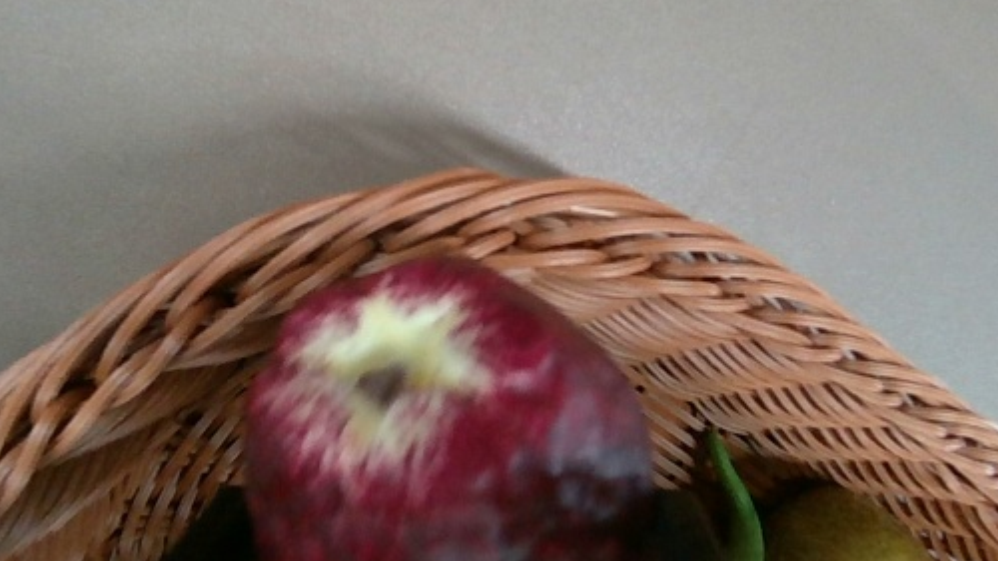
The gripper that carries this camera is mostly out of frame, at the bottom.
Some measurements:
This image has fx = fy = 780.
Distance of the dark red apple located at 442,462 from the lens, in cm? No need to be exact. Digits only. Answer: 12
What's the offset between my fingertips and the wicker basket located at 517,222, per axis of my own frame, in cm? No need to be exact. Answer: right by 1; up by 7; back by 2
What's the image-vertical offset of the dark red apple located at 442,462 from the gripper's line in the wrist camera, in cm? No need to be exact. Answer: up by 3
